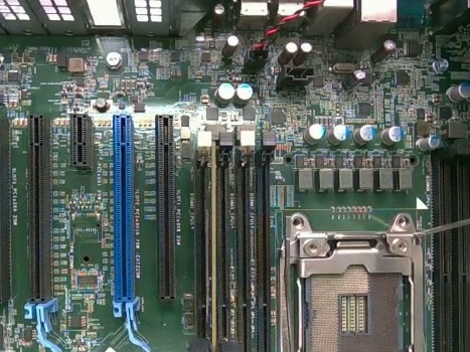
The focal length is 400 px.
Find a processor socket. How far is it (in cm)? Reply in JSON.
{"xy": [349, 285], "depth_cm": 20.2}
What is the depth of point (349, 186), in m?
0.20
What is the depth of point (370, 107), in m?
0.21
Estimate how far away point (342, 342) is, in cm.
20.1
